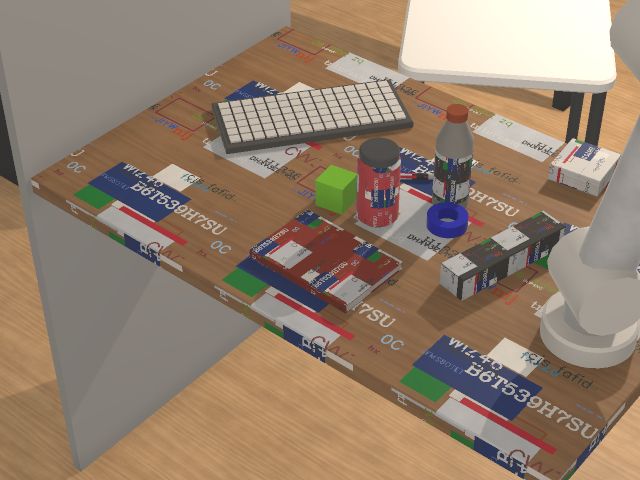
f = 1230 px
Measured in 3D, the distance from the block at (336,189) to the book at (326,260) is 0.13 m.
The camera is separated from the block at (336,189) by 1.76 m.
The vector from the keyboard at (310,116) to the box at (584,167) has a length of 0.44 m.
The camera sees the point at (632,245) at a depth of 1.45 m.
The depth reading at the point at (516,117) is 3.17 m.
